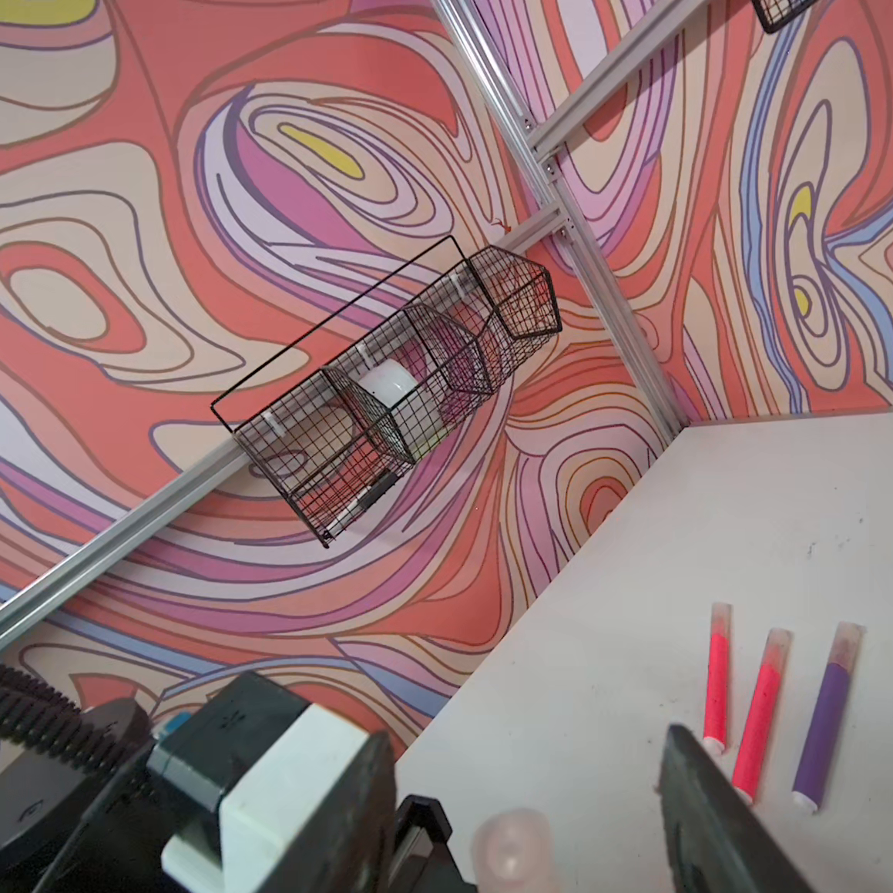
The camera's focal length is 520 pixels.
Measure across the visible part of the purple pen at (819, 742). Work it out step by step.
Actual span ~ 13.6 cm
Edges: (804, 808), (849, 622)
Apparent span = sqrt((849 - 804)**2 + (808 - 622)**2) = 191 px
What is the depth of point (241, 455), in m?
0.57
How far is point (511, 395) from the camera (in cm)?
75.6
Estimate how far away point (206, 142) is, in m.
0.58
